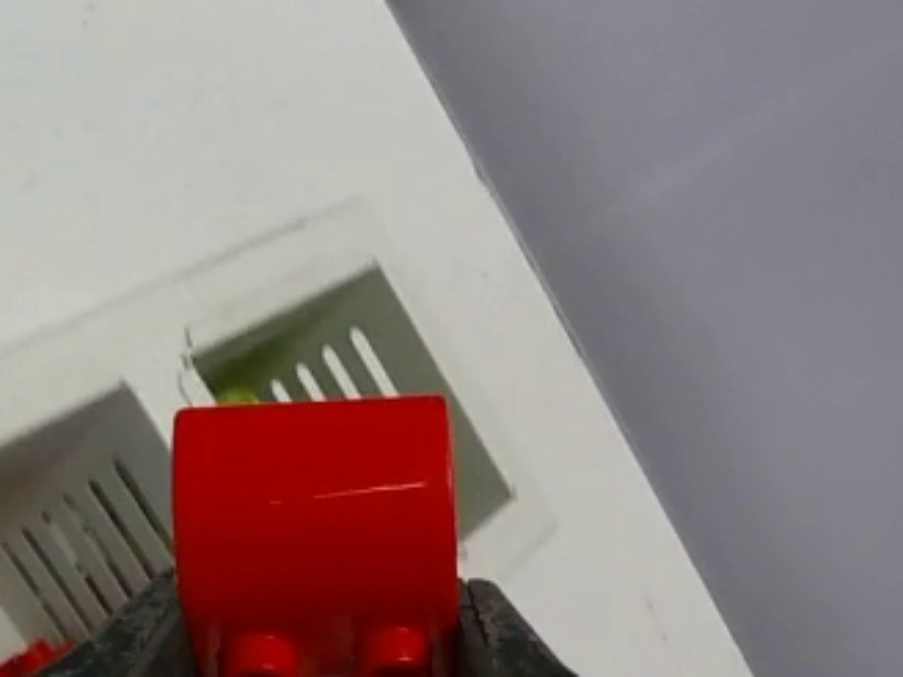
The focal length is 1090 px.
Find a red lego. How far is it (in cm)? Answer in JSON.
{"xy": [315, 507], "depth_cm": 12.7}
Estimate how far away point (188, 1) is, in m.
0.467
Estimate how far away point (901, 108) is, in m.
0.500
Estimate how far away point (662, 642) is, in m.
0.546
